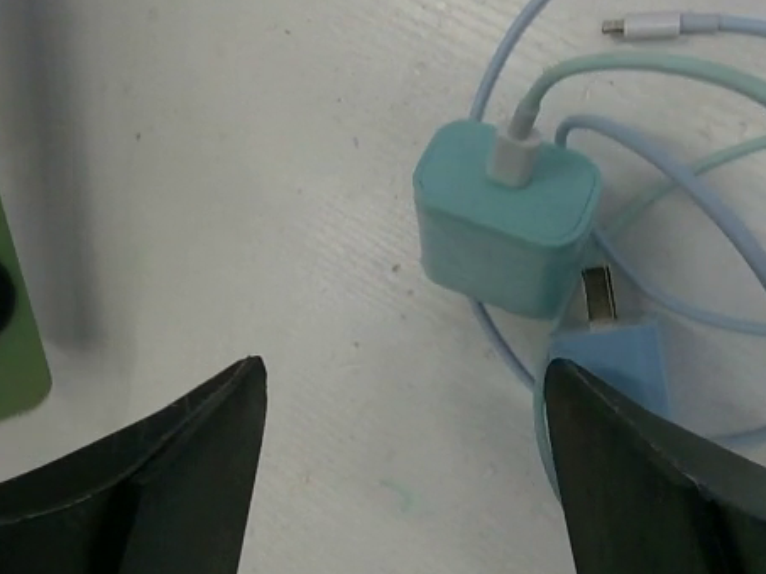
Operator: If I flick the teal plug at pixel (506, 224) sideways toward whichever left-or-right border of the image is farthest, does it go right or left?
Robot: left
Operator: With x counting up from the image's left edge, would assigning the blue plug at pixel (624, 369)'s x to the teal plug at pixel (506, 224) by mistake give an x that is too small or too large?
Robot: too large
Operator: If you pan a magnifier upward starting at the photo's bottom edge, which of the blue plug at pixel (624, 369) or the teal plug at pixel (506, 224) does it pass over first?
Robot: the blue plug
